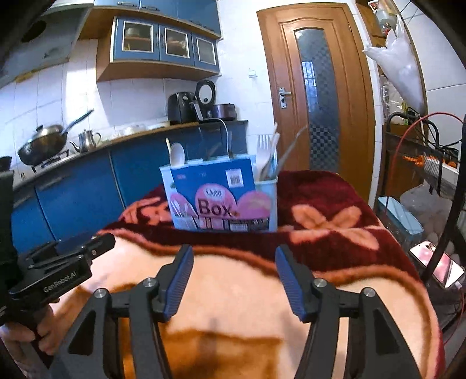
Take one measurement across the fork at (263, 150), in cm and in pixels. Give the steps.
Actual size ≈ 6.2 cm
Edges: (261, 172), (265, 135)
Size in pixels = √((265 - 261)² + (172 - 135)²) = 37 px
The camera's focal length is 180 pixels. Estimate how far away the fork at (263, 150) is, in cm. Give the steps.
Depth = focal length × actual size / size in pixels = 180 × 6.2 / 37 = 30.2 cm
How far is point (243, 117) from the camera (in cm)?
154.1
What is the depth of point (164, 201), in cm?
43.5
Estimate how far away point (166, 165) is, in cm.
90.3
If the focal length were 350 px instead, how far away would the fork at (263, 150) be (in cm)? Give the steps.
Depth = focal length × actual size / size in pixels = 350 × 6.2 / 37 = 58.6 cm
